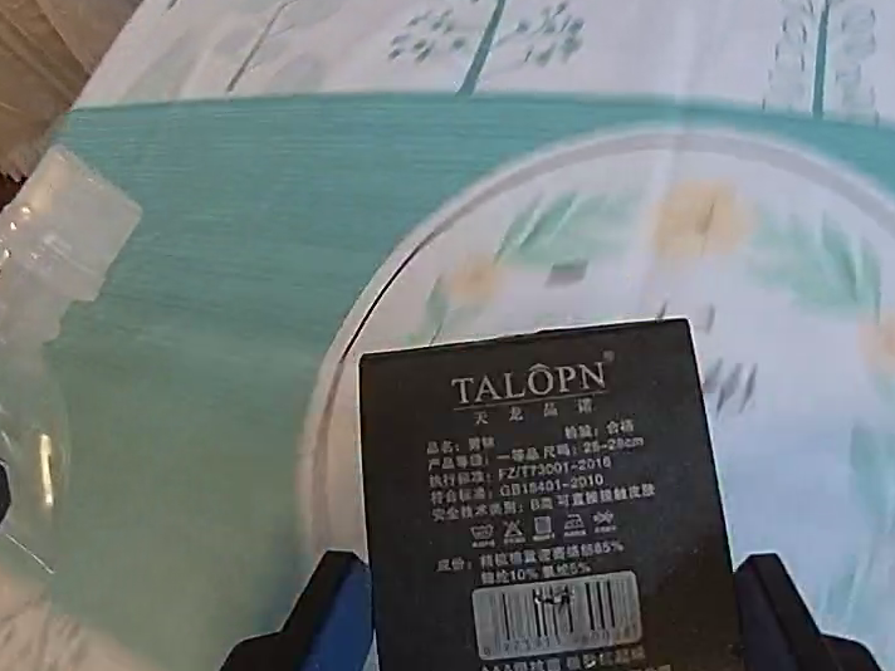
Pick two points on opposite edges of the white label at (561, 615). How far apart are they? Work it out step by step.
Actual size: about 2.7 cm
Opposite edges: (476, 626), (639, 606)
Apparent size = sqrt((639 - 476)^2 + (626 - 606)^2) = 164 px
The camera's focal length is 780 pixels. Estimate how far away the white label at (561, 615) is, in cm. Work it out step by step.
Distance = focal length * actual size / apparent size = 780 * 2.7 / 164 = 12.8 cm
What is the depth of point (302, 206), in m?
0.280
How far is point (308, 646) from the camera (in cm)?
9.5
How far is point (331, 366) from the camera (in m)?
0.242
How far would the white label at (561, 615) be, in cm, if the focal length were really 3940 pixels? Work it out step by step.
Distance = focal length * actual size / apparent size = 3940 * 2.7 / 164 = 64.9 cm
